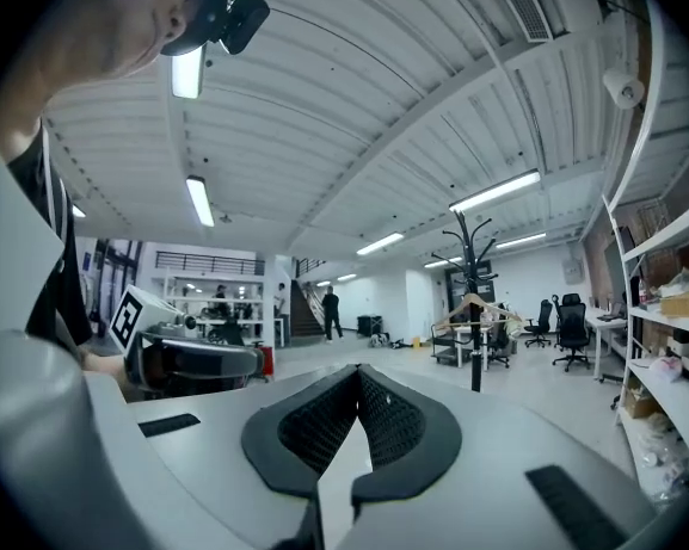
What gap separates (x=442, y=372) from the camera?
2.66 m

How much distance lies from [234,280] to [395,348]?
4641 millimetres

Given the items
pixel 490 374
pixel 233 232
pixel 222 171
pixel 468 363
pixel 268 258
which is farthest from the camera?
pixel 268 258

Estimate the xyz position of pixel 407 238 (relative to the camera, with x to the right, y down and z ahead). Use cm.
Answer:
(136.9, -81.1, 372.9)

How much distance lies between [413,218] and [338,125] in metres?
2.30

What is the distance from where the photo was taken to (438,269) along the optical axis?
5.42 meters

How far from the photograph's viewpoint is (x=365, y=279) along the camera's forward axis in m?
5.97

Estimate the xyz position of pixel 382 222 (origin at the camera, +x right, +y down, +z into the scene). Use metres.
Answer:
(0.738, -1.027, 3.382)

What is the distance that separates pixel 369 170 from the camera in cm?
174.5

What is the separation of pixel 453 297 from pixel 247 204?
587.5 cm

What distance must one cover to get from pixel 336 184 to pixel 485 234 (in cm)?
391.0

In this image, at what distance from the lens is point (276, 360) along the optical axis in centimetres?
407.3

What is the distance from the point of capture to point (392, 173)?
2.06 metres

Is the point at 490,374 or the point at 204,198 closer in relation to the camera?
the point at 204,198

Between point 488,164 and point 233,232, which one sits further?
point 233,232

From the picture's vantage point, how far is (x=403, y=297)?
4.97 meters

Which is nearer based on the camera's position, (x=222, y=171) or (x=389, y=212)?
(x=222, y=171)

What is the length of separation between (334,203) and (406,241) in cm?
204.6

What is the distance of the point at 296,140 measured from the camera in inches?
61.86

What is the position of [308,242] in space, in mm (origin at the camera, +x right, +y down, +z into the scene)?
(-876, -788, 4328)

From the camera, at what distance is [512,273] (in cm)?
413.7

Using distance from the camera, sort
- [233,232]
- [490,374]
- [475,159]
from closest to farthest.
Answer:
[475,159]
[490,374]
[233,232]

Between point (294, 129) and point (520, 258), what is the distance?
6.22m
